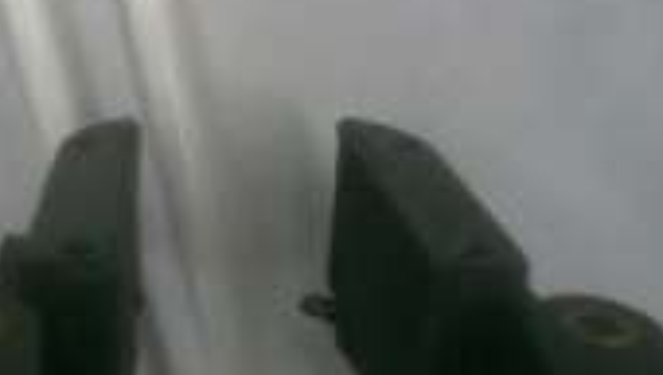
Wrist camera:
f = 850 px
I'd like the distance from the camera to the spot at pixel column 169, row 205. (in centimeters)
11.8 centimeters
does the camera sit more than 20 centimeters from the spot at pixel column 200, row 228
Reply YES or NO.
NO
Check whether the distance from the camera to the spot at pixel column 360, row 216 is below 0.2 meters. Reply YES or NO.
YES
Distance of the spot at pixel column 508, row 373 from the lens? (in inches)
2.9 inches
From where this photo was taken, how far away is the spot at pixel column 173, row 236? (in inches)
4.7 inches
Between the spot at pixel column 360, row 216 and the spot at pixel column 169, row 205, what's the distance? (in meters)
0.038 meters
